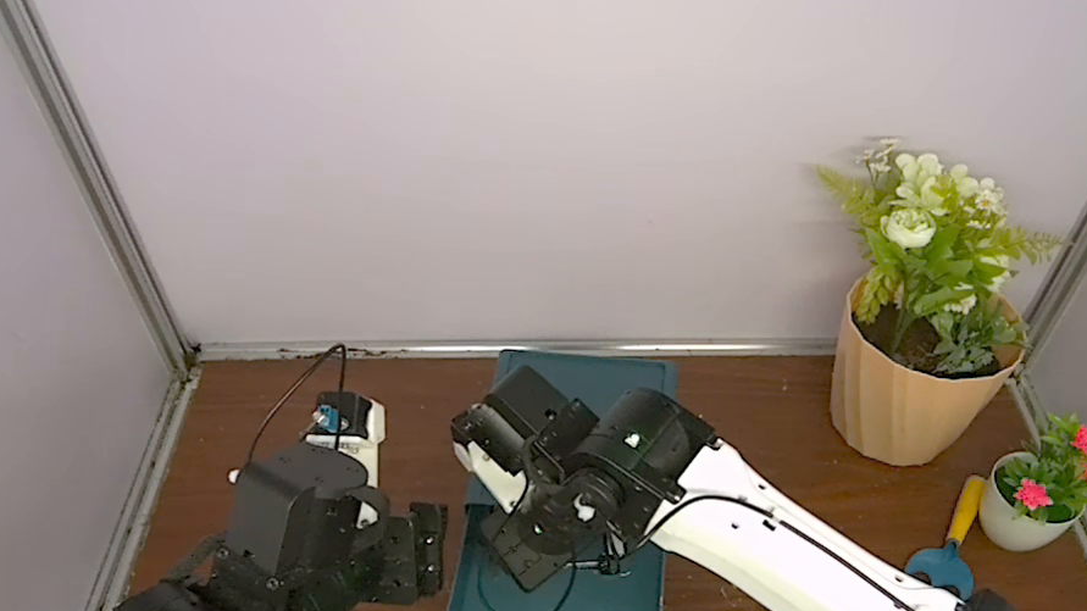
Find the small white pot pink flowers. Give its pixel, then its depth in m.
(1026, 506), 0.932 m
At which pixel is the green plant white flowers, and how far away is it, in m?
(942, 242), 0.914 m
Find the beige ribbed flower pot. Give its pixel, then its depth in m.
(889, 412), 1.020 m
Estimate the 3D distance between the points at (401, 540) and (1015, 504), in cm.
68.6
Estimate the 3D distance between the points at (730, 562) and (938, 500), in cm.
67.3
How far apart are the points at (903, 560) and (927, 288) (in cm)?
30.9
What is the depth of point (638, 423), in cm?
54.2
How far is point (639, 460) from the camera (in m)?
0.526
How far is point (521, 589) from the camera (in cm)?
68.3
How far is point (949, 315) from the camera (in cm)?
101.3
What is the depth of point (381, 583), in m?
0.610
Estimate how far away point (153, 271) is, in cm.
116.4
